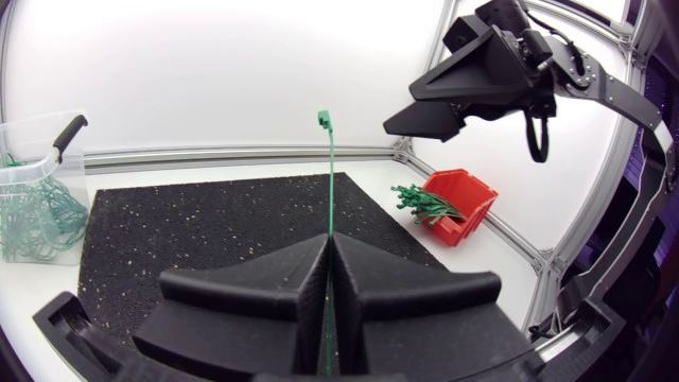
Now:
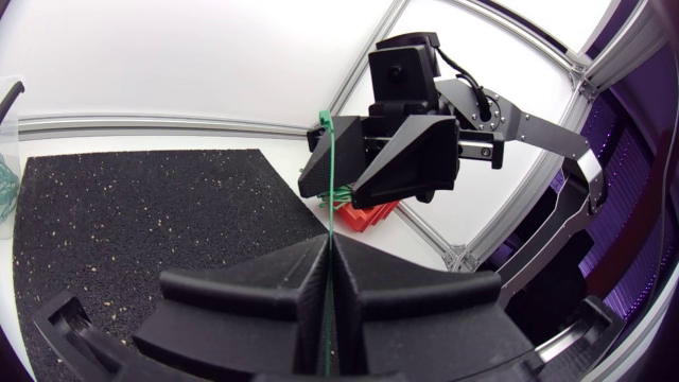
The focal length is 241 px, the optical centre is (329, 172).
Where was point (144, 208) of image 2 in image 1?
[233, 236]
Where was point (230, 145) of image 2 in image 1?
[316, 171]
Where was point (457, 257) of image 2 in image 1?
[546, 262]
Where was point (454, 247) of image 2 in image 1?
[542, 252]
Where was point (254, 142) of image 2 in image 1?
[340, 166]
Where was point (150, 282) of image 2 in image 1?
hidden
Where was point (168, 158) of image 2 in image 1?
[253, 187]
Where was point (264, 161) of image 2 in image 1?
[352, 184]
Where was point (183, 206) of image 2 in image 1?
[275, 233]
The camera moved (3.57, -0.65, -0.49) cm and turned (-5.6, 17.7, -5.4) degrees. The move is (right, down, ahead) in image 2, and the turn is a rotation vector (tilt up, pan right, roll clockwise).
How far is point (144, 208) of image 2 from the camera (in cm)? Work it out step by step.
Match in image 1: (233, 236)
Lens distortion: too large to triangulate
Depth by eye ≈ 29.5 cm
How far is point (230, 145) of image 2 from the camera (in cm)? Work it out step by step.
Match in image 1: (316, 171)
Lens distortion: small
Without the rotation = (316, 171) rotated by (5.6, -17.7, 5.4) degrees = (239, 141)
Disparity in x = 239 - 230 = 9 px, too small to triangulate
Depth by eye ≈ 60.6 cm
